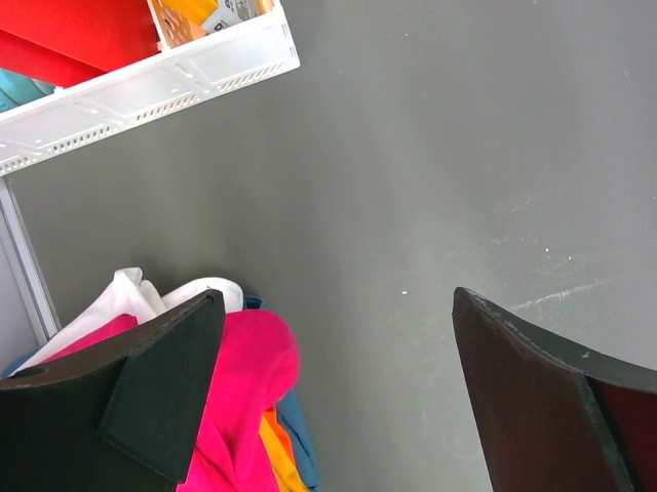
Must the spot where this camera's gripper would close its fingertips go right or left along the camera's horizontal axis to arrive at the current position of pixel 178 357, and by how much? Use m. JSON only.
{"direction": "left", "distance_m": 0.043}

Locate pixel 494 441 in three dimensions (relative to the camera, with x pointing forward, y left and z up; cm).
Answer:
(10.8, -4.3, -5.3)

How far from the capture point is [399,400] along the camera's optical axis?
36.6cm

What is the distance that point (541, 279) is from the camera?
353 millimetres

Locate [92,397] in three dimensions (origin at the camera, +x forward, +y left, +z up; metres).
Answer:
(0.070, 0.043, -0.027)

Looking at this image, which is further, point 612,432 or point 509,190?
point 509,190

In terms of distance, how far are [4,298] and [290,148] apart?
1.012ft

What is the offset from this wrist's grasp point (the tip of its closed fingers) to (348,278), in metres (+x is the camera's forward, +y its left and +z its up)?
(0.211, -0.012, -0.009)

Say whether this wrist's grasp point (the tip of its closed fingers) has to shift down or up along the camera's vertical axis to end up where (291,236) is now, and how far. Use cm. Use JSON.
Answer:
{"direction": "up", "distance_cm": 2.8}

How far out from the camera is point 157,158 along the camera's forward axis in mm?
361

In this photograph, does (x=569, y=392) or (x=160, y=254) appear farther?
(x=160, y=254)

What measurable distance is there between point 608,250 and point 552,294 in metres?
0.061

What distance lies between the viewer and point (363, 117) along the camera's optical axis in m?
0.350

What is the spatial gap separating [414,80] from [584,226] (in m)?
0.196

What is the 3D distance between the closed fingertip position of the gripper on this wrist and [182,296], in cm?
21.3

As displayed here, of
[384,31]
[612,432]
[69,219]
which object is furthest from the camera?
[69,219]

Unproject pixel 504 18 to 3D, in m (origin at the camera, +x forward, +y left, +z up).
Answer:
(0.338, -0.146, 0.195)

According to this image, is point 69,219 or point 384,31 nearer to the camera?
point 384,31

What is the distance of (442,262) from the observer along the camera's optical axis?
0.356m

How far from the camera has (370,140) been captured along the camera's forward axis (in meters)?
0.351

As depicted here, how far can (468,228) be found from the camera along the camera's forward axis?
0.353 meters

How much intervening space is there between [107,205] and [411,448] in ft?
1.179

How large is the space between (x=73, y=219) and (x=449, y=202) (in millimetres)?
344

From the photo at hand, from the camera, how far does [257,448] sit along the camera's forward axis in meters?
0.262

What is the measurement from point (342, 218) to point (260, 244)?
0.254 feet

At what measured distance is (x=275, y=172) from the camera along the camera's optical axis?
35.7 centimetres

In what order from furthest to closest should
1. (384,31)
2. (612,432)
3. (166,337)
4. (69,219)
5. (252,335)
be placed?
1. (69,219)
2. (384,31)
3. (252,335)
4. (166,337)
5. (612,432)
